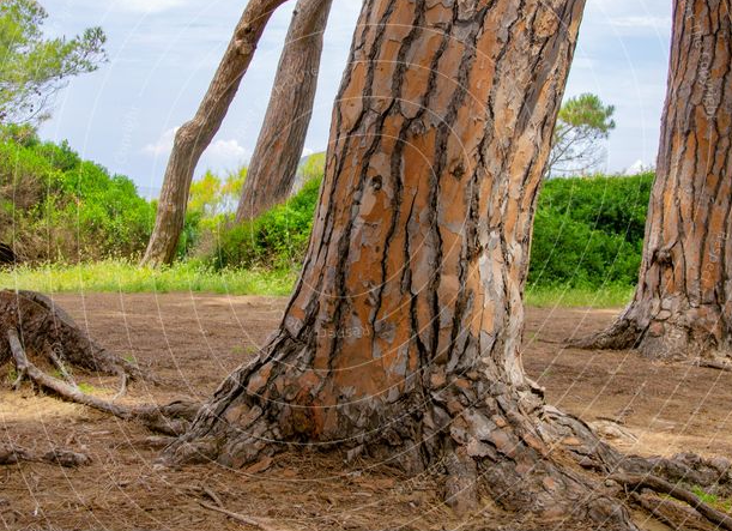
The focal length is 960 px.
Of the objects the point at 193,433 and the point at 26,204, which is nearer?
the point at 193,433

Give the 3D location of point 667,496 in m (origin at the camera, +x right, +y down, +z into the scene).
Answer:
(0.95, 0.73, 3.07)

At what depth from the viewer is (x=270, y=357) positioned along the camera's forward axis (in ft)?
10.3

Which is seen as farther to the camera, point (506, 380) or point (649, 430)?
point (649, 430)

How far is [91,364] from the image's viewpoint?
15.5 ft

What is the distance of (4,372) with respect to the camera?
4462mm

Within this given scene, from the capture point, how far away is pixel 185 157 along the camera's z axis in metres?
11.8

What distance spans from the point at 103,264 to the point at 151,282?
5.76 ft

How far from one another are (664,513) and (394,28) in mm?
1701

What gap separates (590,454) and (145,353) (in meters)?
3.32

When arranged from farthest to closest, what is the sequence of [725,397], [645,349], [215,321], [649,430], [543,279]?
[543,279], [215,321], [645,349], [725,397], [649,430]

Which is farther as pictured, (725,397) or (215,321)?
(215,321)

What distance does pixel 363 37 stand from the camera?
3066mm

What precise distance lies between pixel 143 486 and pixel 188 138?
9.03 m

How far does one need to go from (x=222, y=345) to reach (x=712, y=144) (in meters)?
3.41

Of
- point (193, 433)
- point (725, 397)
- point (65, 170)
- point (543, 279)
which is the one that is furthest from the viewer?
point (65, 170)

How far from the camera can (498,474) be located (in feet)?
9.46

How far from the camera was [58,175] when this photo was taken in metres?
12.3

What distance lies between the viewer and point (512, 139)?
308 centimetres

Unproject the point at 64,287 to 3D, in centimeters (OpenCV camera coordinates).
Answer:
(-305, 22, 974)

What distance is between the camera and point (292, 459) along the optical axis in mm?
3058

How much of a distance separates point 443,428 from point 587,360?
327cm

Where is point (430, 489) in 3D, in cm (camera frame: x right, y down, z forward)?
(19, 67, 291)
